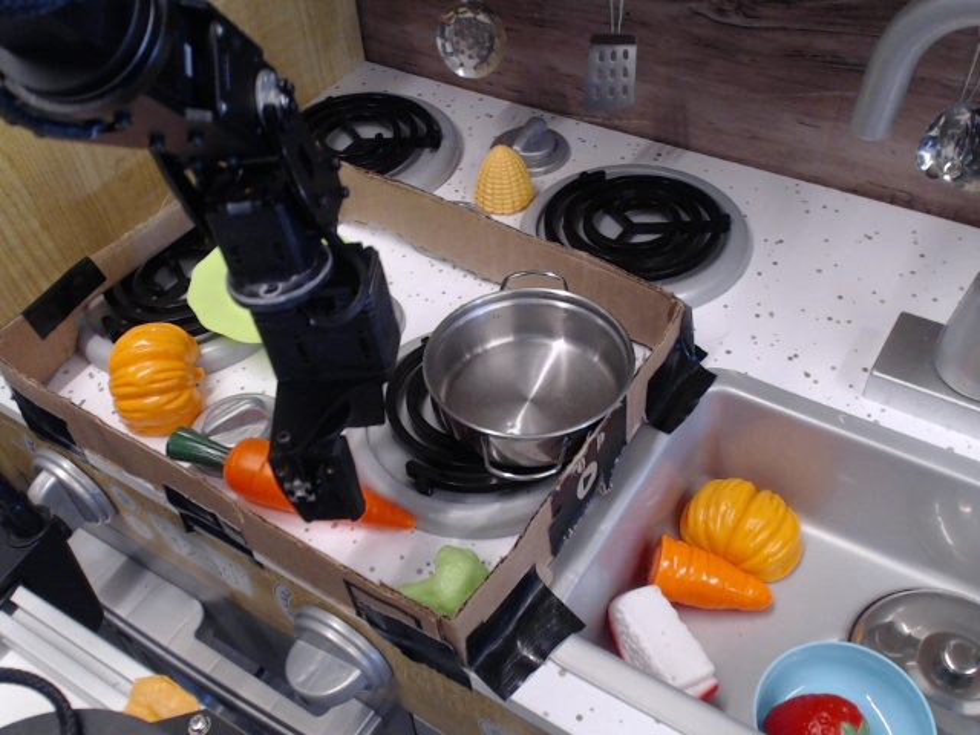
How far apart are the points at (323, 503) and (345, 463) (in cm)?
3.1
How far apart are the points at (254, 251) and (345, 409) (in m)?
0.122
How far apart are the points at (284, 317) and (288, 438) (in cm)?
4.4
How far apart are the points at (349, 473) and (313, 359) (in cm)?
4.9
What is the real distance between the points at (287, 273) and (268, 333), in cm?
2.8
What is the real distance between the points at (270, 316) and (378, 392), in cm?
9.2
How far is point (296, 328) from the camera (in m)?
0.343
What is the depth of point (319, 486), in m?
0.363
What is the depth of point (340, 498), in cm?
37.0
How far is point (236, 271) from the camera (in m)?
0.331
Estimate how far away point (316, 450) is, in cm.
35.4
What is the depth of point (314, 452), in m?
0.353
